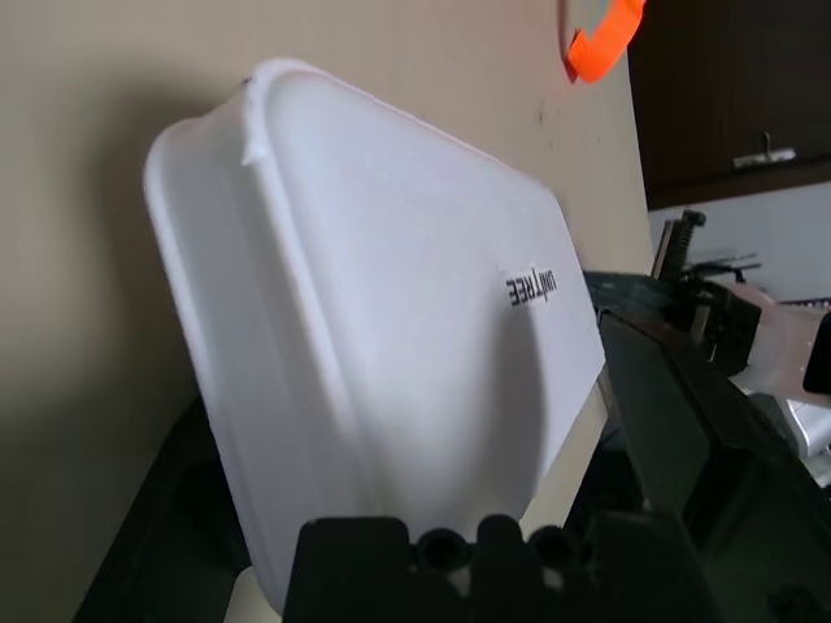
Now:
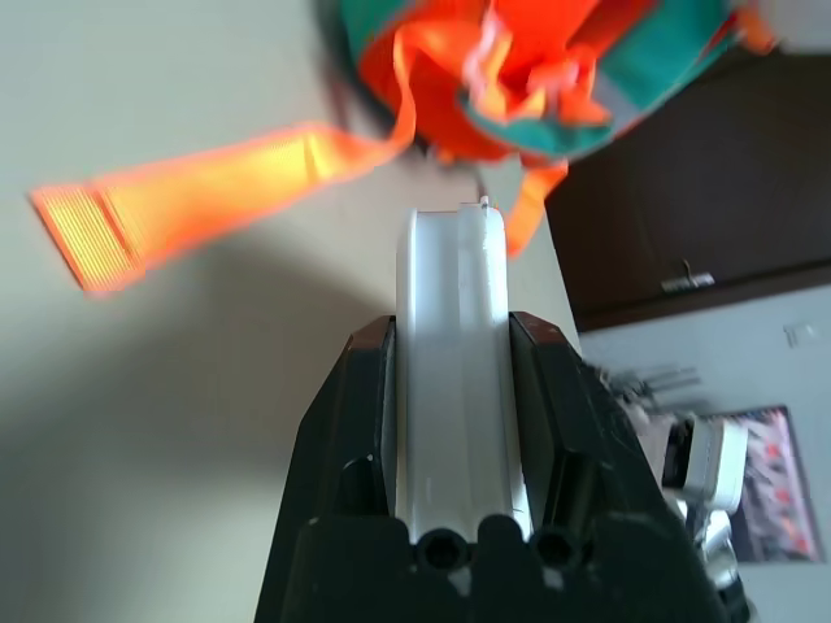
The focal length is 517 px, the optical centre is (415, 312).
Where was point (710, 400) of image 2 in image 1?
[767, 288]
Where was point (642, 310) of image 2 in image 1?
[706, 189]
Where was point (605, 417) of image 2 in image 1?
on the gripper
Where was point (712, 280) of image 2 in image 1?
[792, 157]
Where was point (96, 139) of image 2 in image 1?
out of view
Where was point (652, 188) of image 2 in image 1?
[742, 42]
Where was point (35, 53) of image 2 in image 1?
out of view
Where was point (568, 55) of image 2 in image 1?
out of view
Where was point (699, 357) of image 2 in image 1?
[762, 242]
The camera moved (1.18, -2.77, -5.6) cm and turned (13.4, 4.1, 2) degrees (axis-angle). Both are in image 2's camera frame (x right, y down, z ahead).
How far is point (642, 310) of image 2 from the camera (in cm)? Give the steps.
Same point in image 1: (706, 189)
Lens distortion: small
Corrected for the turn = (706, 189) rotated by (-13.4, -4.1, -2) degrees = (650, 306)
Shift in x = 650 − 642 = 8 px, too small to triangulate
Depth ≈ 229.3 cm
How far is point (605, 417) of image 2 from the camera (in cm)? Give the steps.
Same point in image 1: it moves with the camera, so can't triangulate
Depth ≈ 8.2 cm
